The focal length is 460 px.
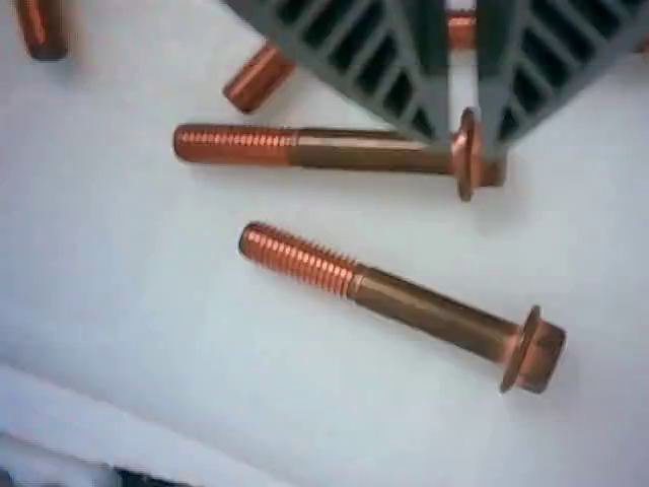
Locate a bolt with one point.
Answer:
(335, 153)

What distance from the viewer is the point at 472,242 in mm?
223

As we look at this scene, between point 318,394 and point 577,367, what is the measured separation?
0.129m

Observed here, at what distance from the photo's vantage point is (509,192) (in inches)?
8.74

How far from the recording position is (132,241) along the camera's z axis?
219mm

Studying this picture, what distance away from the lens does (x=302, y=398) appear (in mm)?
226

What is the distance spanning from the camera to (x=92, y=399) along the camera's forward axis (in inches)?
8.75

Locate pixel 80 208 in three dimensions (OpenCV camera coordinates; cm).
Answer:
(-11.5, -1.6, 21.7)

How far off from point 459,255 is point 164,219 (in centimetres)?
14.3

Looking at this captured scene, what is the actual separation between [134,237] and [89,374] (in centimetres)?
7.0

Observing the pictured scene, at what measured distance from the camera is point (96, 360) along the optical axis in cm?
22.1

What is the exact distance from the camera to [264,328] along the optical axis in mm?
223

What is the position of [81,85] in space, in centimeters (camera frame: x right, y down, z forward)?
(-11.3, -7.3, 21.4)

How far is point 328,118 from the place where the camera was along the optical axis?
218 millimetres

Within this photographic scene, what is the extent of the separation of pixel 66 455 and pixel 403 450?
0.164 meters
